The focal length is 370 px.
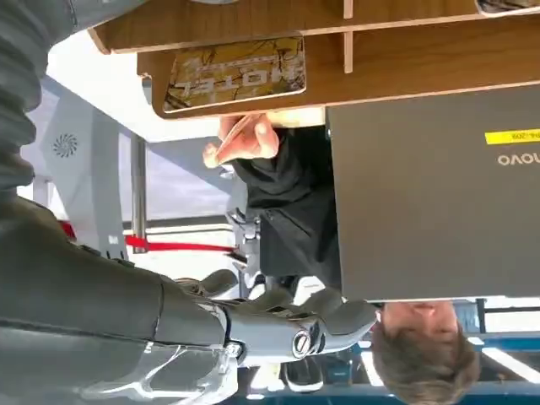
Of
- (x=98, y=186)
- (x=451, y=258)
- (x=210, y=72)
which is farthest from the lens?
(x=98, y=186)

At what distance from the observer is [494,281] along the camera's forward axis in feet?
0.953

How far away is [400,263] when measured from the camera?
307 mm

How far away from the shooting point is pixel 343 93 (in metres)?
0.165

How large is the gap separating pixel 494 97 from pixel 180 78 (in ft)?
1.050

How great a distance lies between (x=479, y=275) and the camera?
294 millimetres

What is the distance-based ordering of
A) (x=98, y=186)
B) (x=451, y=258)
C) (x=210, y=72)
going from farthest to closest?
(x=98, y=186)
(x=451, y=258)
(x=210, y=72)

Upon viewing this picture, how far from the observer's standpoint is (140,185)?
1961 mm

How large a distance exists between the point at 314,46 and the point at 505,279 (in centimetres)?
24.8

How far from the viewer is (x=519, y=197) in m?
0.308

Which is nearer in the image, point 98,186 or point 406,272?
point 406,272

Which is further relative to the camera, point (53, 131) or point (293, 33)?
point (53, 131)

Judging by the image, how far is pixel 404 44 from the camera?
165mm

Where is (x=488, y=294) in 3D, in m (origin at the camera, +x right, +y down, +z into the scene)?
(0.176, 0.074, 0.288)

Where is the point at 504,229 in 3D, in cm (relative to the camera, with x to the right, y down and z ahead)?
(19.9, 2.3, 30.2)

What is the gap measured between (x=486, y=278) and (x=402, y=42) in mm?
219

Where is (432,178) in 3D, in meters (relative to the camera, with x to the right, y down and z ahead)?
(0.147, -0.022, 0.326)

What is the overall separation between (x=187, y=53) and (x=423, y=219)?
0.246 m

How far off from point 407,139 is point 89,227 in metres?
1.237

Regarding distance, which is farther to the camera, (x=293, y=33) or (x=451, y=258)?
(x=451, y=258)

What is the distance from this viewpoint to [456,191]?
0.319m

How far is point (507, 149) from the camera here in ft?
1.059

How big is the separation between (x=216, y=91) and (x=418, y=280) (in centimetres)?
24.3
